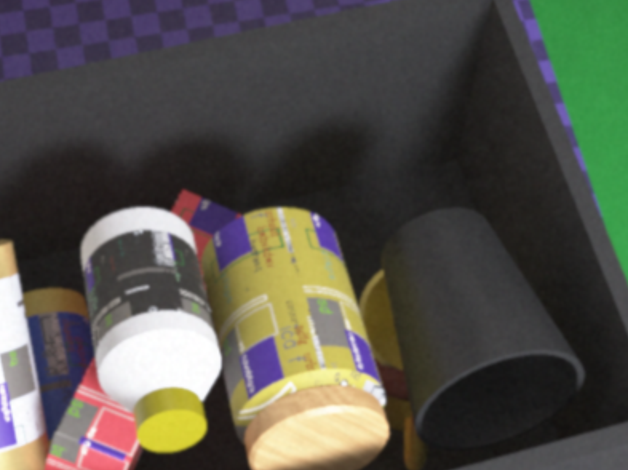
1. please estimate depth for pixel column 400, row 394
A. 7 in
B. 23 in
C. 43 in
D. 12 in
B
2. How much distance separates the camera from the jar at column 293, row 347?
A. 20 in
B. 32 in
A
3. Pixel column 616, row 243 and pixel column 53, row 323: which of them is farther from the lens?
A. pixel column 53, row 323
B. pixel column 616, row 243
B
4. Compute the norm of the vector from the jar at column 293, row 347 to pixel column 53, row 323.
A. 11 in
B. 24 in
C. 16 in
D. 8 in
D
